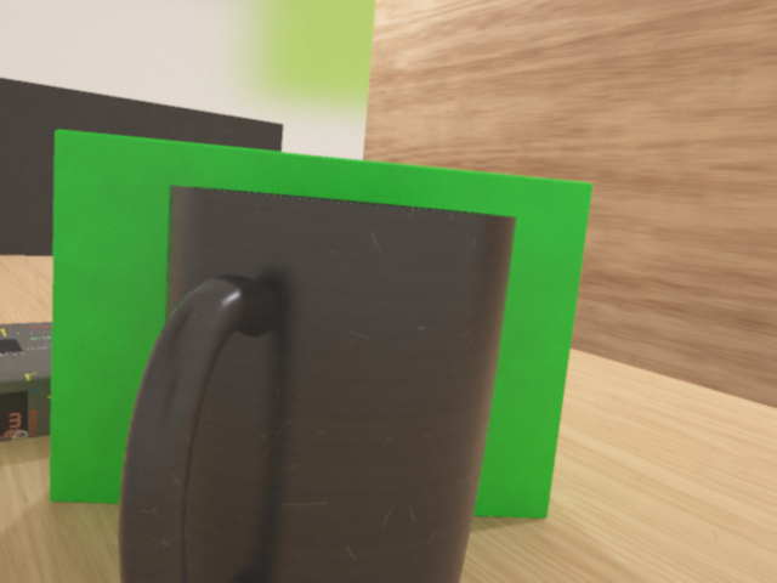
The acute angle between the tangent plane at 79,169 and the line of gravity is 0 deg.
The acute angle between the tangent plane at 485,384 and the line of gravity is 2 deg.
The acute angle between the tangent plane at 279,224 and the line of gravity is 0 deg.
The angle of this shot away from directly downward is 82 deg.
